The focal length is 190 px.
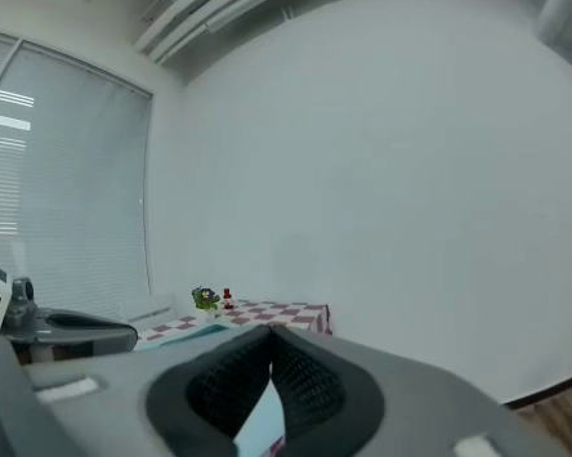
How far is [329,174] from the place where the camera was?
0.879m

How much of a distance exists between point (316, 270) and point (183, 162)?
123.9 cm

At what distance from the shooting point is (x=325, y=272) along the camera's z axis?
872 millimetres

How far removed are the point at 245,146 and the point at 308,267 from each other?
0.782 m

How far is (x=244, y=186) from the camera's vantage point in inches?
42.60

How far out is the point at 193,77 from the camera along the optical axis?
1372 millimetres

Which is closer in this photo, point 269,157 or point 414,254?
point 414,254

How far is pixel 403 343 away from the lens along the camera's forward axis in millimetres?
707

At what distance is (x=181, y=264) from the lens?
1.280 metres

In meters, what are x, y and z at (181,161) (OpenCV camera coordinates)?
(-0.810, -0.527, 1.339)

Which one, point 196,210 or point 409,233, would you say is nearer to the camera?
point 409,233

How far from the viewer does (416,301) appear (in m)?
0.700

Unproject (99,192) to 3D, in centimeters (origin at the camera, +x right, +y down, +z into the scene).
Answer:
(-107.4, -21.6, 83.6)

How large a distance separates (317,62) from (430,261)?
1166mm

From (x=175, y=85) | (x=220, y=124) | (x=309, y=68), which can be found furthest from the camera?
(x=175, y=85)

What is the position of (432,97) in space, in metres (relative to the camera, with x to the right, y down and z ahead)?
(0.668, -0.592, 0.669)

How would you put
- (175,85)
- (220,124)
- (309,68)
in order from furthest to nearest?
(175,85)
(220,124)
(309,68)

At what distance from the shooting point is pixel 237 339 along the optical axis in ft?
0.304

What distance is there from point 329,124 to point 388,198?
0.457 metres

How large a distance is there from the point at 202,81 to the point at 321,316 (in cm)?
188.3

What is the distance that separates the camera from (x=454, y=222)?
2.133ft

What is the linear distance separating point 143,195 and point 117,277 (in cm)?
56.1
